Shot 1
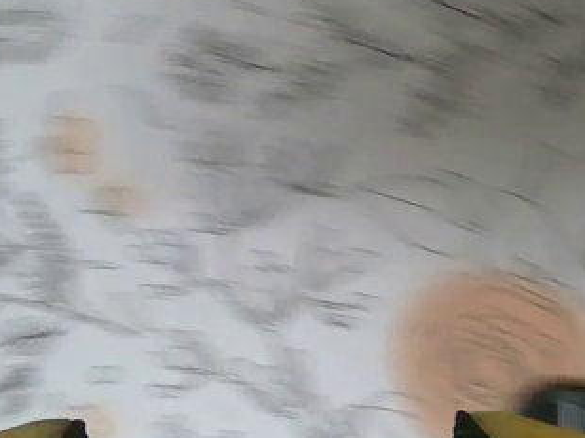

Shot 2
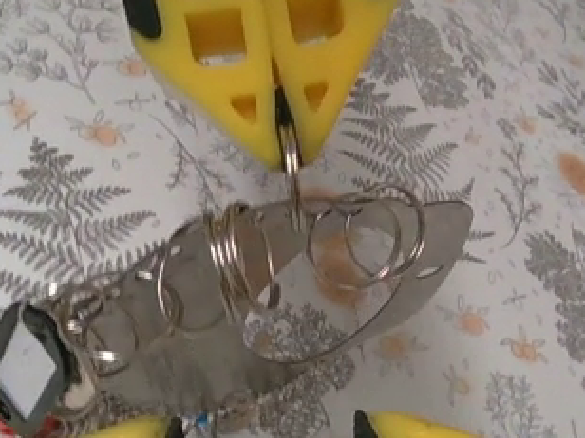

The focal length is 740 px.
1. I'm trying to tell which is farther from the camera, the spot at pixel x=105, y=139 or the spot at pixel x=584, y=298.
spot at pixel x=584, y=298
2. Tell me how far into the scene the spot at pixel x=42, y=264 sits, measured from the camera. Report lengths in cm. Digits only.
32.8
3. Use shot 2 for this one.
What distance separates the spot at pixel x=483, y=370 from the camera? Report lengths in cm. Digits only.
40.4
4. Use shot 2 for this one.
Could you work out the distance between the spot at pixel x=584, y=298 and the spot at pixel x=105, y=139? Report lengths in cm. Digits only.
30.8
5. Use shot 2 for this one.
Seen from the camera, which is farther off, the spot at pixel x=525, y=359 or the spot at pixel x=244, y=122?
spot at pixel x=525, y=359
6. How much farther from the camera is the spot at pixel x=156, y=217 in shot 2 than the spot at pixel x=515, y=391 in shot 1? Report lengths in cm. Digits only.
22.1
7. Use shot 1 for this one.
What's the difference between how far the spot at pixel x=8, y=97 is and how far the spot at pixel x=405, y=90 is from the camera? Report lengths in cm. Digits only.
2.9
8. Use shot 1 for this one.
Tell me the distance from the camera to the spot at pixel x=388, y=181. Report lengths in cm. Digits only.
15.3
